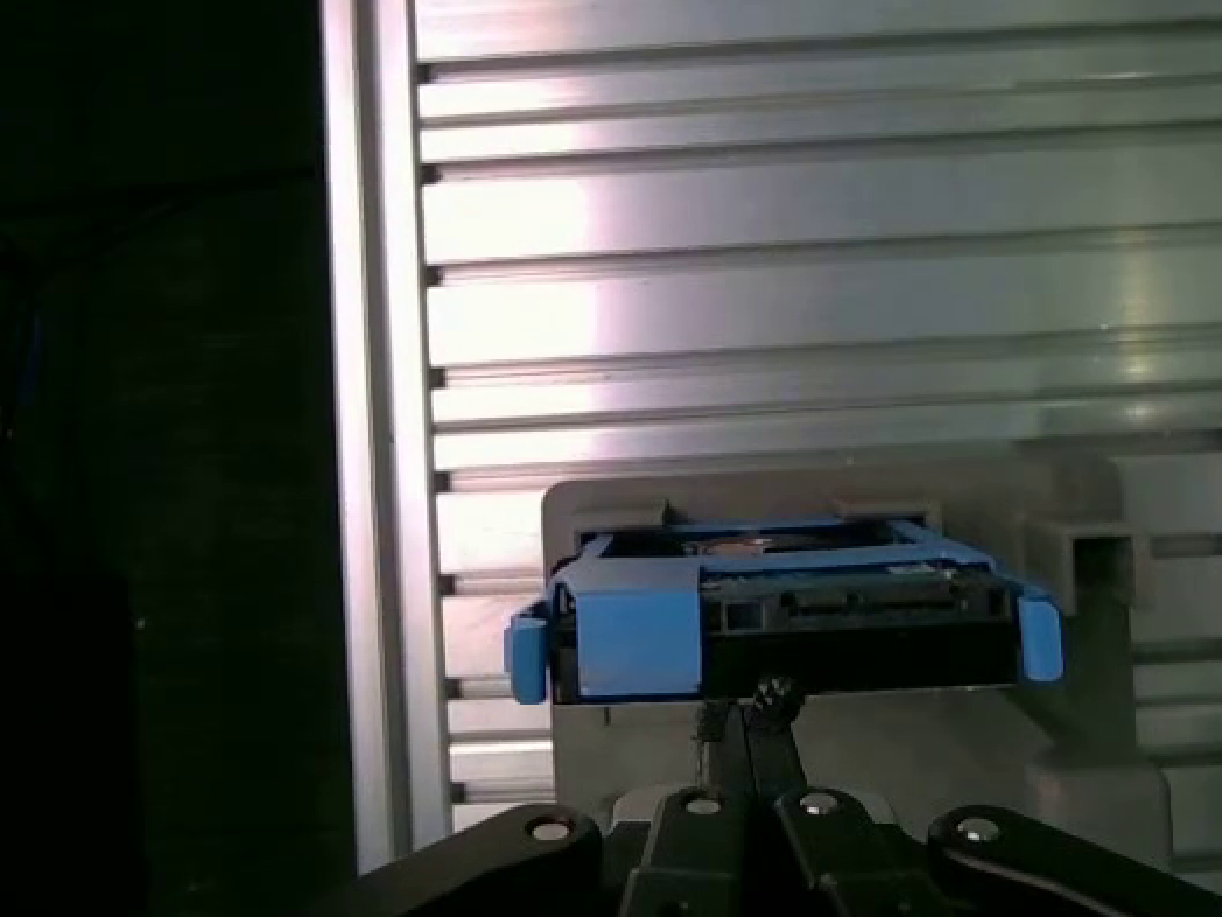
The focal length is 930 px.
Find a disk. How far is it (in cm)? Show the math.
Position in the image: (782, 614)
Endpoints: (514, 619), (1053, 599)
Apparent size = √((1053 − 514)² + (619 − 599)²) = 539 px
Real size ≈ 11.1 cm
Depth = focal length × real size / apparent size = 930 × 11.1 / 539 = 19.2 cm
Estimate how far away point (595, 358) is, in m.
0.35
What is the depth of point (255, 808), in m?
1.15
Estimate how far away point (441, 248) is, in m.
0.36
